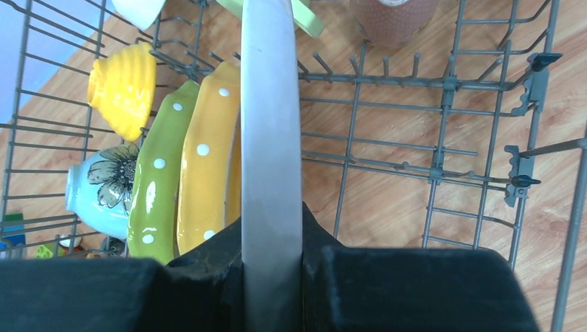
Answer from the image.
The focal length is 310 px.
### Of the yellow plate at (x=206, y=175) and the pale grey plate at (x=271, y=139), which lies nearer to the camera?
The pale grey plate.

### The lime-green dotted plate at (x=152, y=189) and the point at (x=133, y=81): which of them is farther from the lens?
The point at (x=133, y=81).

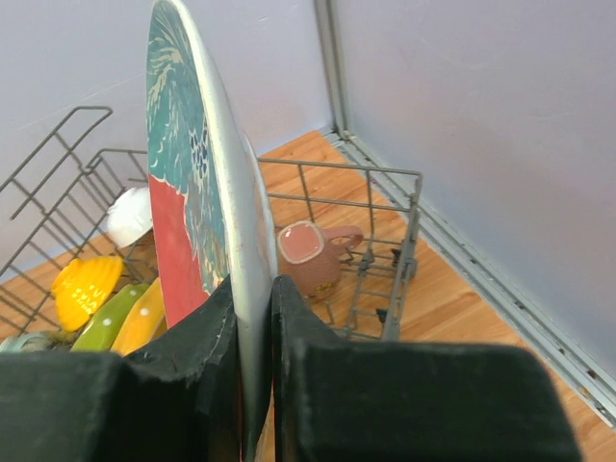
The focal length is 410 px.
### Of the point at (x=187, y=120) and the pink mug at (x=308, y=252), which lies nearer to the camera?
The point at (x=187, y=120).

### The point at (x=215, y=358) and the plate at (x=190, y=192): which of them is farther from the lens?
The plate at (x=190, y=192).

